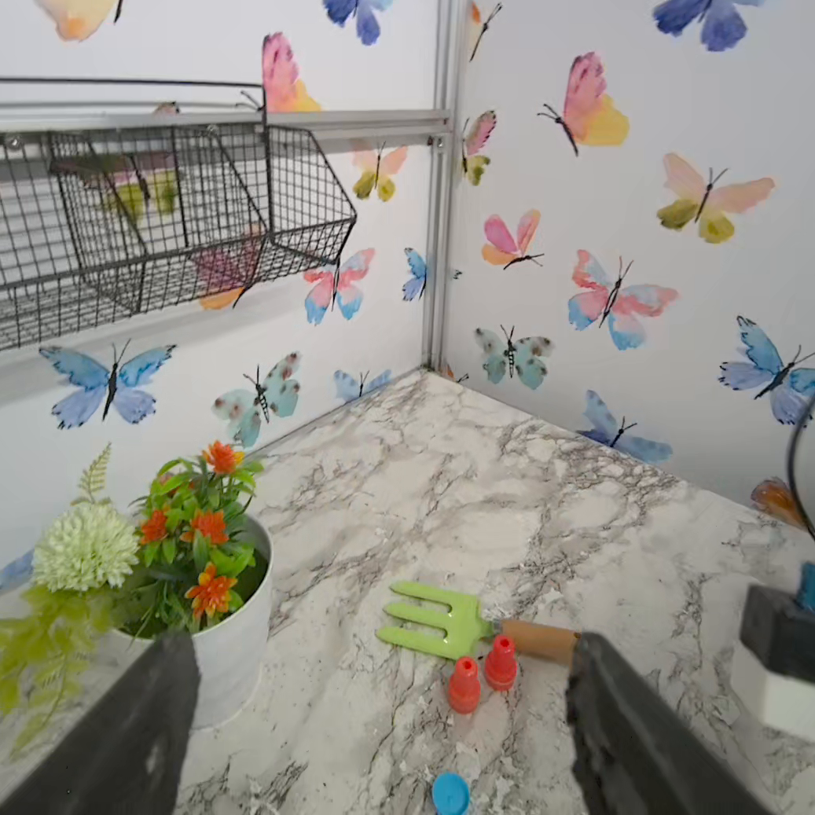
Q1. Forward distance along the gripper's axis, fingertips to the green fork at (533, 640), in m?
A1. The green fork at (533, 640) is 0.240 m ahead.

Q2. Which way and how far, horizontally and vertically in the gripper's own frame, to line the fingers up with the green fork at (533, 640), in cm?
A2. It's 13.6 cm to the right and 32.4 cm down in the gripper's frame.

